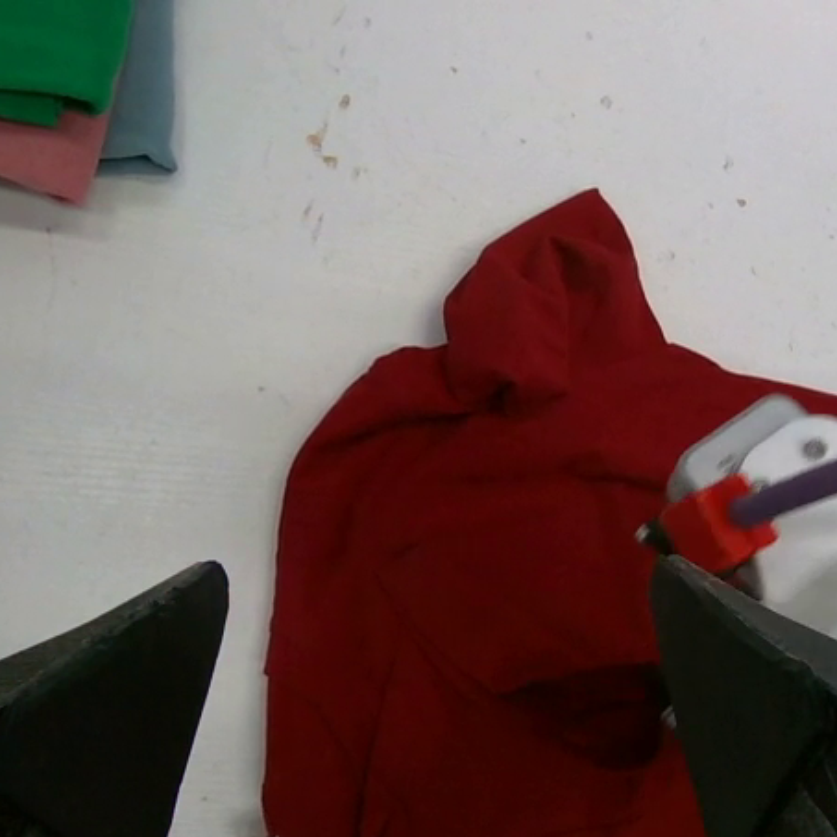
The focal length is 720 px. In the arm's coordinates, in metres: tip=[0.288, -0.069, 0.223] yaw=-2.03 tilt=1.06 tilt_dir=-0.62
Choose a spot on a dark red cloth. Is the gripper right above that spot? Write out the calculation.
Dark red cloth: at (464, 715)
Spot straight below the gripper: (342, 580)
Offset right in the picture: about 0.061 m
Offset up in the picture: about -0.064 m
Picture right, in the arm's axes = (cos(yaw), sin(yaw)) = (cos(-2.03), sin(-2.03)) = (-0.443, -0.896)
Picture up, in the arm's axes = (-sin(yaw), cos(yaw)) = (0.896, -0.443)
Move = offset right * picture right + offset up * picture up = 0.061 * (-0.443, -0.896) + (-0.064) * (0.896, -0.443) = (-0.084, -0.026) m
New position = tip + move = (0.288, -0.069) + (-0.084, -0.026) = (0.204, -0.095) m
Length of the move = sqrt((-0.084)^2 + (-0.026)^2) = 0.088 m
Lined up (within 0.02 m)? 0.088 >= 0.02, so no
